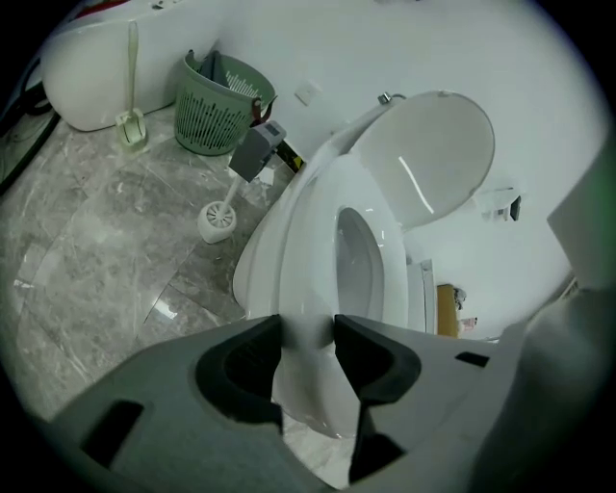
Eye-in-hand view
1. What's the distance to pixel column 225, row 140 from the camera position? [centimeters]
About 44.9 centimeters.
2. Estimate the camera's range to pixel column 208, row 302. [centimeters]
39.3 centimeters or so.
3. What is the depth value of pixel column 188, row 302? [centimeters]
35.2 centimeters or so.
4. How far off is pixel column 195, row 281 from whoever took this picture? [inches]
Its depth is about 15.1 inches.
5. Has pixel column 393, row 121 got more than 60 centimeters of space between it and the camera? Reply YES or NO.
NO
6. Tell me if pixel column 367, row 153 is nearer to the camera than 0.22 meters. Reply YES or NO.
NO
